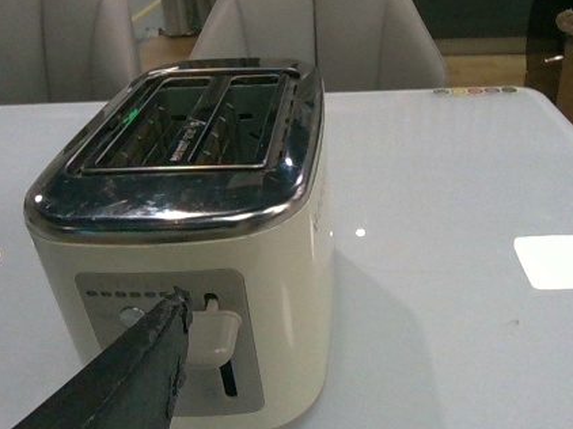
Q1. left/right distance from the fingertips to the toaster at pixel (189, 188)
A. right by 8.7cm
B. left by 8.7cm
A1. B

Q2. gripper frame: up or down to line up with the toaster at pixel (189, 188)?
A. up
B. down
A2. B

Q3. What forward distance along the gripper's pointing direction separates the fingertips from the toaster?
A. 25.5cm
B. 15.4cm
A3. B

